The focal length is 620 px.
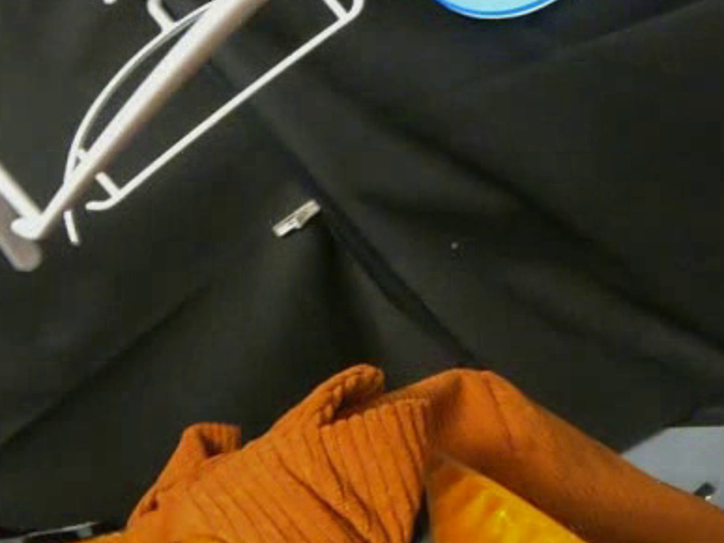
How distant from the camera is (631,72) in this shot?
53.3 centimetres

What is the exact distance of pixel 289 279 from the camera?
3.457 ft

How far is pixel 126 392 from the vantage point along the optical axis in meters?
0.950

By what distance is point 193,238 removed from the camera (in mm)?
983

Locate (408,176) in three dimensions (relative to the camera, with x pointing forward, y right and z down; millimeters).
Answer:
(916, 73, -166)

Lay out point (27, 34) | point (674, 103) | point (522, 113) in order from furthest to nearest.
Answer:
point (27, 34) > point (522, 113) > point (674, 103)

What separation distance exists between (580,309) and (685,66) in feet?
1.635

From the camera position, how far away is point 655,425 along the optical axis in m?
0.970

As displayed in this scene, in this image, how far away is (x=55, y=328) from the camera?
0.894m

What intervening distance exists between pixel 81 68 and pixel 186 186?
301 mm

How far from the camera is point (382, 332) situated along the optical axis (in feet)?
3.693

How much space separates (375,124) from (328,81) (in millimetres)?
104

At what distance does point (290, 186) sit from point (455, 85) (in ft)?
1.400

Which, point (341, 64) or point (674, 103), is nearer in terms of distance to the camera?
point (674, 103)

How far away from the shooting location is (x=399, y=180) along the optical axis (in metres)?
0.940

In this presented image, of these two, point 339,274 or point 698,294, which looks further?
point 339,274

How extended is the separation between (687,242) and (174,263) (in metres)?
0.781

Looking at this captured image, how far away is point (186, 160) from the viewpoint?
968 mm

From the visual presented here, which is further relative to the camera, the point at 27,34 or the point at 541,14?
the point at 27,34

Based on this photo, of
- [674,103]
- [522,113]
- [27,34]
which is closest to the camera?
[674,103]

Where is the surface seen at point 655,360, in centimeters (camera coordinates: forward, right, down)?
(86.1, 46.2, 17.5)

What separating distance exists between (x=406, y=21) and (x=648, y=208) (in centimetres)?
39.6

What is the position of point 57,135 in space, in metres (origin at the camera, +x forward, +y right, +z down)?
(0.876, -0.510, -0.239)
